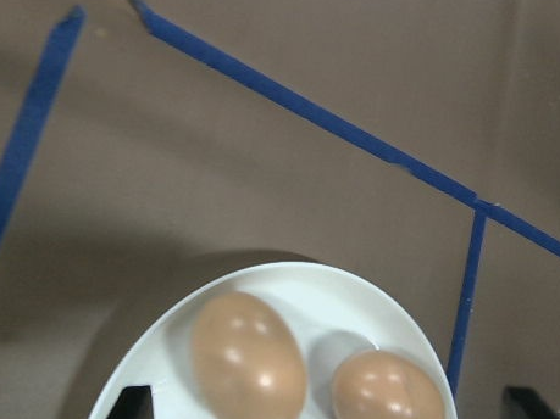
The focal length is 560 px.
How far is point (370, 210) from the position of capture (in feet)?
0.95

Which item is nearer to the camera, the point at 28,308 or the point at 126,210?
the point at 28,308

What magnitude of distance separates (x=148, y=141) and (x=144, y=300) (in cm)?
6.5

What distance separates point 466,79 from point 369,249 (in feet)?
0.41

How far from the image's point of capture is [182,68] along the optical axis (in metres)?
0.24

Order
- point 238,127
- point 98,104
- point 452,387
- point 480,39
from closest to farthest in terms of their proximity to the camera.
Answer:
point 98,104 < point 238,127 < point 452,387 < point 480,39

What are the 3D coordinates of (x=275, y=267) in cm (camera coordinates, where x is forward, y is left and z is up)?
(24.0, 0.2, -2.5)

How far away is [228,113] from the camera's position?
25.4cm

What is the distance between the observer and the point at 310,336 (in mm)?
261

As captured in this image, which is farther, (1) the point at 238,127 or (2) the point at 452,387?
(2) the point at 452,387

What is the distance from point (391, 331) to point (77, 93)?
0.18m

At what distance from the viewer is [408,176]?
30.5 cm

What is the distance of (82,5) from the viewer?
226 mm

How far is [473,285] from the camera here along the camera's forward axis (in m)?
0.32

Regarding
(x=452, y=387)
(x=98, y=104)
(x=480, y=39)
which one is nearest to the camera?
(x=98, y=104)

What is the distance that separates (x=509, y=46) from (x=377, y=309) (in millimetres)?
197

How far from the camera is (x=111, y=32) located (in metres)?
0.23

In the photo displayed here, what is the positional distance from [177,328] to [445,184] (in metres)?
0.18

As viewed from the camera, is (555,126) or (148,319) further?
(555,126)

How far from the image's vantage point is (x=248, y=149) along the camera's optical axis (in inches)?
10.15

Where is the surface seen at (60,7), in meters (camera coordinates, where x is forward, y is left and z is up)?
(0.221, 0.086, 0.079)

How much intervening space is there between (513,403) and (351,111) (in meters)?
0.19

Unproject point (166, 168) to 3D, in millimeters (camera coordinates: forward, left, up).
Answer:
(237, 48, 17)
